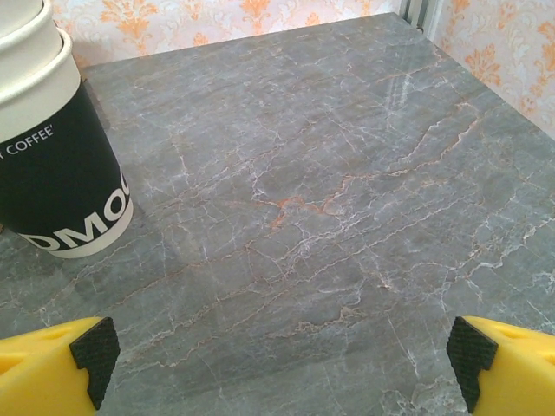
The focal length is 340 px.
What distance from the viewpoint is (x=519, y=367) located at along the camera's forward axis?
0.07 meters

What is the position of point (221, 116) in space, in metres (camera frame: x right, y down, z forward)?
(-0.052, -0.078, 0.296)

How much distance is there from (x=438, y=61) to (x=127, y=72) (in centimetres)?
32.2

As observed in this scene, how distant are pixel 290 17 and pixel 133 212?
32.3cm

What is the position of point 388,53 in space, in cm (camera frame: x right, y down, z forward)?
(11.2, -15.9, 35.2)

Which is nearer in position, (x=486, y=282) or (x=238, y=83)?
(x=486, y=282)

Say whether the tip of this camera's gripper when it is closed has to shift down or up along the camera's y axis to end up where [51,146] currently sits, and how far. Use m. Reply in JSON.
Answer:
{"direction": "up", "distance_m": 0.062}

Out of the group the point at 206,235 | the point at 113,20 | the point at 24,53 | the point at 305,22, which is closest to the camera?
the point at 24,53

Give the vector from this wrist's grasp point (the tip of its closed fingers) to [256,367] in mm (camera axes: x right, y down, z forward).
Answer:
(-12, 43, 69)

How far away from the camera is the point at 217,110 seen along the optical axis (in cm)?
30.3

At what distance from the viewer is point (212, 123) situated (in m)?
0.29

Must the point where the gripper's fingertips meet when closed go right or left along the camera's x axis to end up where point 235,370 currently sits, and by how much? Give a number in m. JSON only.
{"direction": "left", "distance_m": 0.022}

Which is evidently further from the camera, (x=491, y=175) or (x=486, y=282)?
(x=491, y=175)

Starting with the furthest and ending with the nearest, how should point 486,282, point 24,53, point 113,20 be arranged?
point 113,20 > point 486,282 > point 24,53

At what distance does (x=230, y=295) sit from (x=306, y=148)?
0.423 feet

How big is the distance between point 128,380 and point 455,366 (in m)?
0.15

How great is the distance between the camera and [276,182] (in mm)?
241

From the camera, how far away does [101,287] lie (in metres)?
0.20

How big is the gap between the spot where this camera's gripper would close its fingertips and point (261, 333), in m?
0.09

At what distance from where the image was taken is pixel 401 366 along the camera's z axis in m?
0.16

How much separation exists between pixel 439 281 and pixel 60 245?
0.714ft

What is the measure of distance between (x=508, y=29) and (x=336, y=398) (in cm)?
37.4

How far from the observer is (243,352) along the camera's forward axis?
167 millimetres

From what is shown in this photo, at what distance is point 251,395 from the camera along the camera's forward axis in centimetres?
15.5

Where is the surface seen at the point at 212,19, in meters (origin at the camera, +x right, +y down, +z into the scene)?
(-0.081, -0.220, 0.399)

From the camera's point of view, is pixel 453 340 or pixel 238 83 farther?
pixel 238 83

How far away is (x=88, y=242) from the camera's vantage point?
0.666 feet
